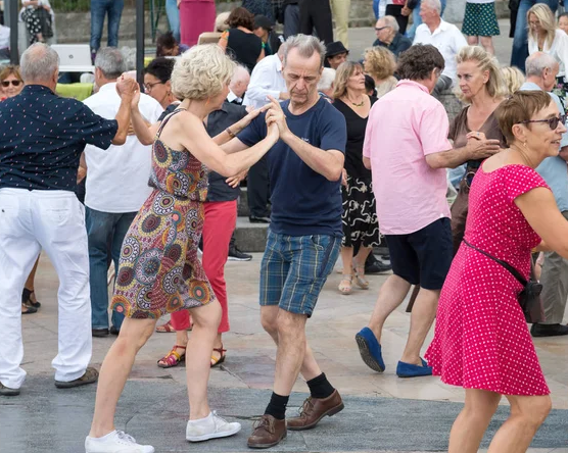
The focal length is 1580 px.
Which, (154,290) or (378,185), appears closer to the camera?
(154,290)

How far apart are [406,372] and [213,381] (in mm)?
1160

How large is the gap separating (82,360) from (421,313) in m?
2.03

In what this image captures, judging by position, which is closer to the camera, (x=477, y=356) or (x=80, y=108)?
(x=477, y=356)

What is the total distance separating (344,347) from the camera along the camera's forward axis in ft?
34.9

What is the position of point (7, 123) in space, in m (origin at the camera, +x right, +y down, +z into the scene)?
(-1.52, -0.57, 8.67)

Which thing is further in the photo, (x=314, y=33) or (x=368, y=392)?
(x=314, y=33)

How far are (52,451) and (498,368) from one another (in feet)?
7.83

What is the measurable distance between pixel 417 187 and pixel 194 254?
2138 mm

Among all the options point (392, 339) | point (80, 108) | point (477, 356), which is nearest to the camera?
point (477, 356)

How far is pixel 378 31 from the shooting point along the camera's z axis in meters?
20.2

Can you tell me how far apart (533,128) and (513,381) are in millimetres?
1031

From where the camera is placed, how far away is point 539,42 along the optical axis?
1693 centimetres

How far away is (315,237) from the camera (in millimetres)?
7742

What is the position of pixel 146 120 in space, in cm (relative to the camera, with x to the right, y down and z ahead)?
(-91, -70, 1040)

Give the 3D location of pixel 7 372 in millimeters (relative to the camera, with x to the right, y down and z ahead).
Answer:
(-1547, 821, 8809)

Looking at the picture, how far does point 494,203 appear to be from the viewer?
611 cm

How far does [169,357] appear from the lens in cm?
979

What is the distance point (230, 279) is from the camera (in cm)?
1385

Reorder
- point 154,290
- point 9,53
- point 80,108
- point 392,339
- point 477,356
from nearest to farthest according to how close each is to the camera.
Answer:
1. point 477,356
2. point 154,290
3. point 80,108
4. point 392,339
5. point 9,53

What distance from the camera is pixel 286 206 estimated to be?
25.6ft

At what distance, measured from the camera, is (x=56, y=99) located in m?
8.76

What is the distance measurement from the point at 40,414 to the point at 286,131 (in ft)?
7.26
